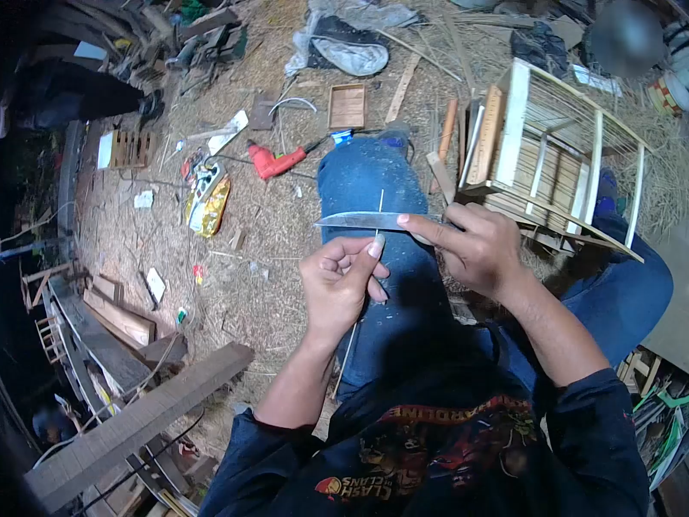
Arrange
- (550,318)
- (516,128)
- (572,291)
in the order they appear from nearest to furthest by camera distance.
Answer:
(550,318) → (516,128) → (572,291)

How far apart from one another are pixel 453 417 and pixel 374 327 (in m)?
0.163

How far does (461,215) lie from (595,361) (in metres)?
0.266

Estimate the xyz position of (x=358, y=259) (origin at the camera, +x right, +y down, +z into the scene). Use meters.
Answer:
(0.015, 0.001, 0.287)

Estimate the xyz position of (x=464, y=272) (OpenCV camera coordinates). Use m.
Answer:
(0.126, 0.015, 0.260)

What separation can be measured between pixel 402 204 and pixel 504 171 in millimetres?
147

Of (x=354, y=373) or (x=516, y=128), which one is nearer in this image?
(x=516, y=128)

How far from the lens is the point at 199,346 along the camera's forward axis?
3.607 feet

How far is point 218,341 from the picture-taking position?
1.065 meters

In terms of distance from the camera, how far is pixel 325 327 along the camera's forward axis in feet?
0.905

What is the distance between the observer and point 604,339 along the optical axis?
257mm

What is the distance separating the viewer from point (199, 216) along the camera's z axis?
102.5 centimetres

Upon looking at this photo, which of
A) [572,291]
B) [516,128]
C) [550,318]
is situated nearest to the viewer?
[550,318]

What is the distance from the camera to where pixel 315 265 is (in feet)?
0.896

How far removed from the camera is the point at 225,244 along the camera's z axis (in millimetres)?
1001

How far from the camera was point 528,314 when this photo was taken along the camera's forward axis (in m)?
0.245

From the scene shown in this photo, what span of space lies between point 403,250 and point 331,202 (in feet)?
0.341

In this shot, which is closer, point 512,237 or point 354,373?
point 512,237

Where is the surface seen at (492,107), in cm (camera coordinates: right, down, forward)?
(24.7, -26.4, 35.0)

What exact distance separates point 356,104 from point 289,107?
0.796 ft

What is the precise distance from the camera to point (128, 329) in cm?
121.9

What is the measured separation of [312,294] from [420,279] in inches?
5.83
